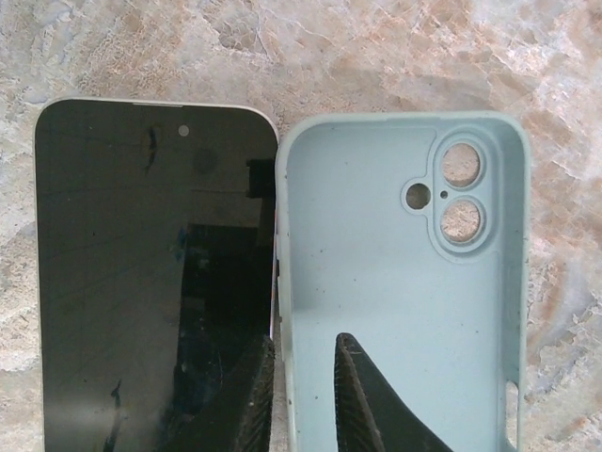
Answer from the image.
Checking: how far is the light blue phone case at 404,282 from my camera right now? 121 mm.
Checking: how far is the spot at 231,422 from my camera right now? 57 mm.
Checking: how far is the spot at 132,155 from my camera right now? 104 mm.
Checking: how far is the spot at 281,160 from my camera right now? 101 mm.
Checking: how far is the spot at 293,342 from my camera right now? 122 mm.
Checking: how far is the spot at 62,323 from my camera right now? 109 mm.
